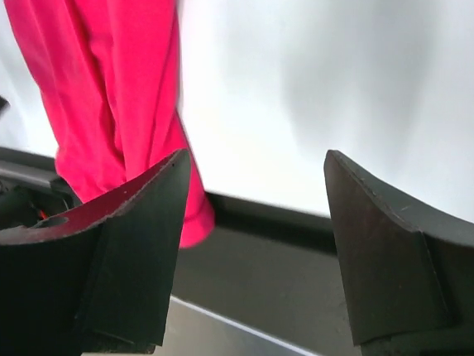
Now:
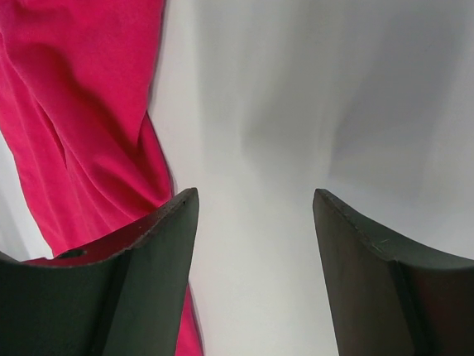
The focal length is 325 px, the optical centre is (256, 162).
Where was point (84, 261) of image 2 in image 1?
on the gripper
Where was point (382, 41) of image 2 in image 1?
out of view
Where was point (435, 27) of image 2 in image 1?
out of view
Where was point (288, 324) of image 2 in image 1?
[276, 70]
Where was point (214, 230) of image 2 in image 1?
out of view
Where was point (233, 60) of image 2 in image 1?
out of view
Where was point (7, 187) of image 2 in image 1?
[2, 80]
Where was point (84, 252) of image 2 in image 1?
on the gripper
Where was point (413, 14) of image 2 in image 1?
out of view
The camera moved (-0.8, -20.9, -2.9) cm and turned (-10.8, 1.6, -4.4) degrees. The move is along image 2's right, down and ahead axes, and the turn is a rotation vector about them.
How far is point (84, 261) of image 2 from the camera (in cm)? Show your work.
Match in image 1: it moves with the camera, so can't triangulate
Depth by eye ≈ 7.0 cm
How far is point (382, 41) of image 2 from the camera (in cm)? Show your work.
Match in image 1: out of view, so can't triangulate
Depth by eye ≈ 12.7 cm
